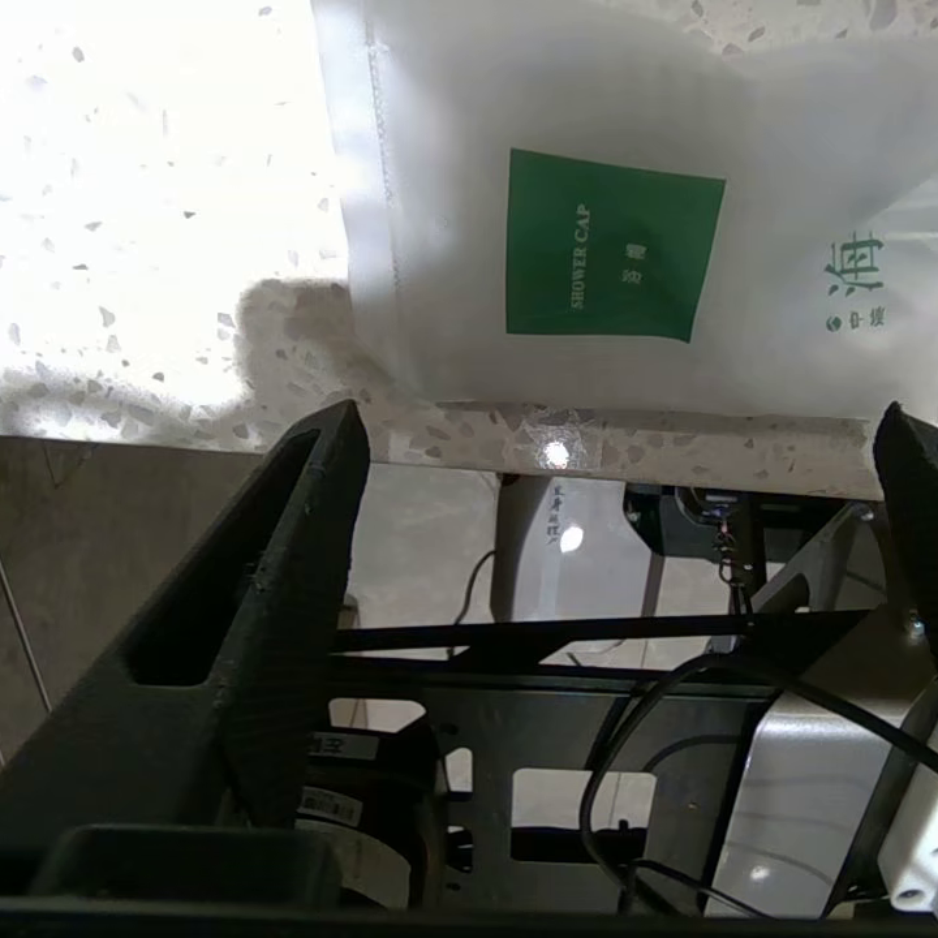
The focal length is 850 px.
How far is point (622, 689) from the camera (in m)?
0.30
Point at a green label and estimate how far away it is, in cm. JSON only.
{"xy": [610, 223], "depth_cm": 12.6}
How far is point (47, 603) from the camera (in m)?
0.65
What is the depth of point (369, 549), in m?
1.34
